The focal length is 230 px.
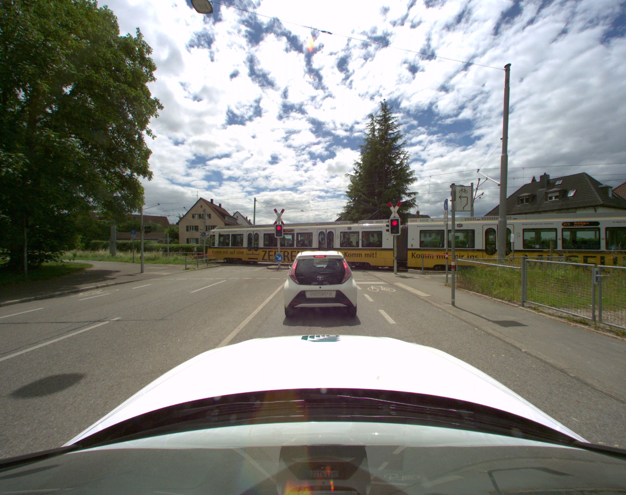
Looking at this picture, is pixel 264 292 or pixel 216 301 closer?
pixel 216 301

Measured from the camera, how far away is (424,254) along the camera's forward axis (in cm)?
1319

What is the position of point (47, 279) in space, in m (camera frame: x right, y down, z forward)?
(-12.56, 1.51, 10.91)

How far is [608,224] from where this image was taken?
12.3 meters

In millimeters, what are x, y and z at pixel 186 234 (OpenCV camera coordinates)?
(-30017, -2559, 53707)

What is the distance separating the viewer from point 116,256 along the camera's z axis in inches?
964

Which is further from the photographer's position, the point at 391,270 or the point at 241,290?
the point at 391,270

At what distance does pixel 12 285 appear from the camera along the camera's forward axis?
9465 millimetres

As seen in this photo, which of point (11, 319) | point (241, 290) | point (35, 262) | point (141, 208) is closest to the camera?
point (11, 319)

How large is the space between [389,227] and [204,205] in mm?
51086

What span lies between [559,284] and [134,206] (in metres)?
21.4

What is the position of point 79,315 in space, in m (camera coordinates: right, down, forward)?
(-5.73, 1.64, 5.64)

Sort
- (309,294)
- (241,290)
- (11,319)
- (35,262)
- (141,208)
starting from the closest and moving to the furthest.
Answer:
1. (309,294)
2. (11,319)
3. (241,290)
4. (35,262)
5. (141,208)

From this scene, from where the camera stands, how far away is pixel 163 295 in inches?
305

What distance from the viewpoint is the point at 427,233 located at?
1799cm

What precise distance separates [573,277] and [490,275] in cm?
217

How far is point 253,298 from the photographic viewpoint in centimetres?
710

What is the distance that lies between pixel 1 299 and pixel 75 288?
1843mm

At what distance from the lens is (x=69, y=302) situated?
23.3 feet

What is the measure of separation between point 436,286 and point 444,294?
1594mm

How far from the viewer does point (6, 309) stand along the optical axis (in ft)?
21.2

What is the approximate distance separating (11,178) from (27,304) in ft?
13.5

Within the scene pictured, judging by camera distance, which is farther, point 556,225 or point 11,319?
point 556,225
